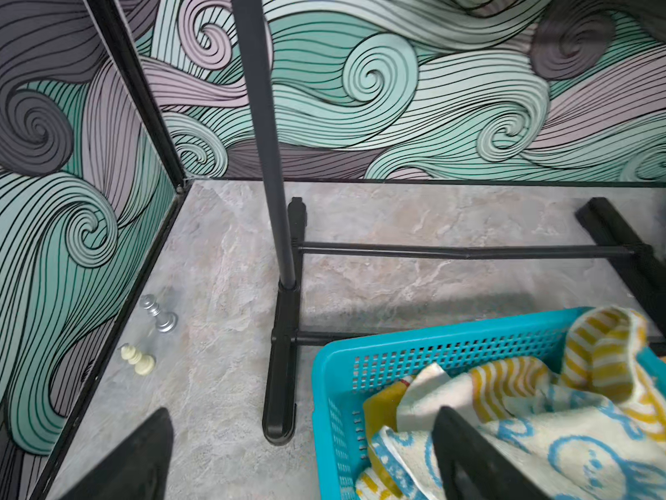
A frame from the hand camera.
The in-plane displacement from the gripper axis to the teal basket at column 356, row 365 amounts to 6.3 cm to the right and 16.5 cm down.
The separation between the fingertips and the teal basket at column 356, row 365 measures 24.9 cm.
